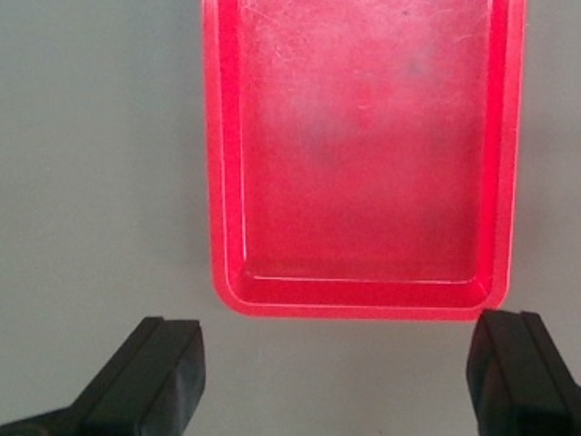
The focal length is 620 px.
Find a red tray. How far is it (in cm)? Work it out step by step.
Position in the image: (364, 51)
Edges: (207, 124), (516, 128)
Apparent size = sqrt((516 - 207)**2 + (128 - 124)**2) = 309 px
True size ~ 26.3 cm
Distance from the camera = focal length * true size / apparent size = 620 * 26.3 / 309 = 52.8 cm
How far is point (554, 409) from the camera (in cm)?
14.7
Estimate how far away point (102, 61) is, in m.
0.544
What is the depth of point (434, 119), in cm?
54.5
